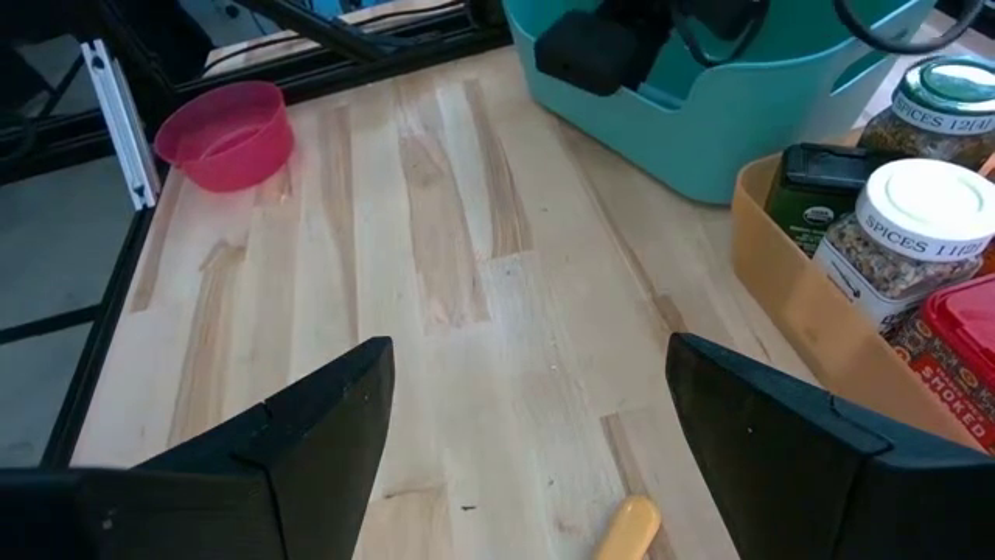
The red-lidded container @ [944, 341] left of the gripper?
no

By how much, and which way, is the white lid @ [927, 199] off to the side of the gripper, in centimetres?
Should be 15.5cm right.

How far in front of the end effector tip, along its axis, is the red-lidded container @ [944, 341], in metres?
Around 0.074m to go.

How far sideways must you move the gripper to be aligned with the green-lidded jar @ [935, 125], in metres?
That's 0.189m right.

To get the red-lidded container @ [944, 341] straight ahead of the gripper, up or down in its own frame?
Move down.

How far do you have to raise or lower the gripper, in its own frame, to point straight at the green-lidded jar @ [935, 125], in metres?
Move the gripper 0.040m up.

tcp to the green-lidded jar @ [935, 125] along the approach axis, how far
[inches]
Roughly 5.6in ahead of the tips.

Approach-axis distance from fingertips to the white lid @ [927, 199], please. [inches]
About 3.7in along the axis.

